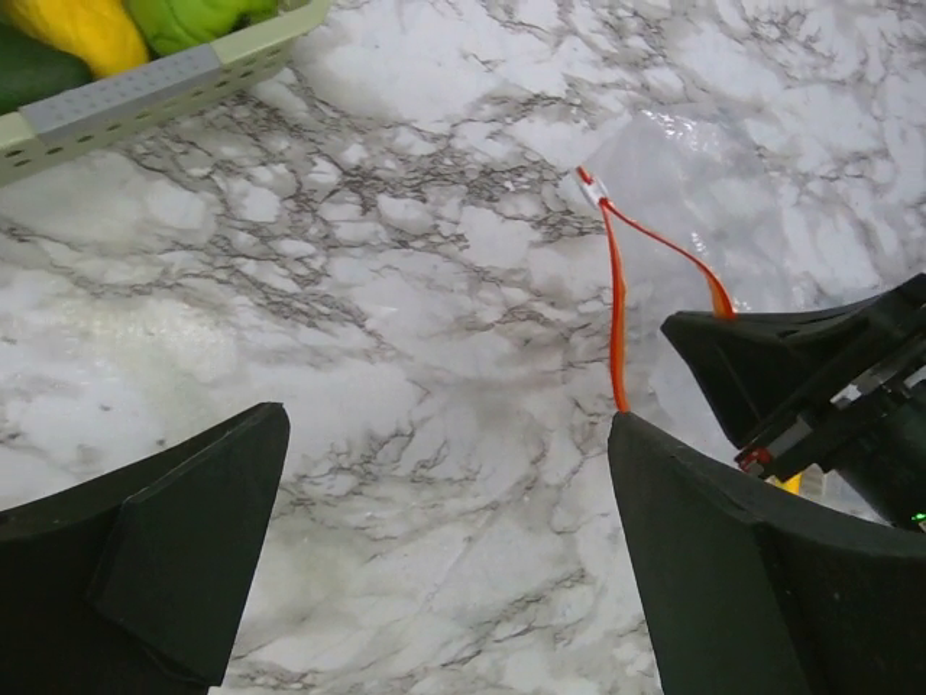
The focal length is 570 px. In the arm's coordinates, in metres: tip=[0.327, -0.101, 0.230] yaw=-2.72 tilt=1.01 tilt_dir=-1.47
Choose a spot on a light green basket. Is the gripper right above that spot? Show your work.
Light green basket: at (49, 131)
Where the gripper would land: (298, 406)
Error right in the picture ≈ -0.112 m
Error up in the picture ≈ 0.113 m
Picture right, in the arm's axes = (cos(yaw), sin(yaw)) = (cos(-2.72), sin(-2.72)) = (-0.912, -0.409)
Picture up, in the arm's axes = (-sin(yaw), cos(yaw)) = (0.409, -0.912)
Move = error right · picture right + error up · picture up = -0.112 · (-0.912, -0.409) + 0.113 · (0.409, -0.912) = (0.148, -0.057) m
Target = tip + move = (0.327, -0.101) + (0.148, -0.057) = (0.475, -0.158) m
Distance to move = √(0.148² + (-0.057)²) = 0.159 m
Lined up (within 0.02 m)? 0.159 ≥ 0.02, so no
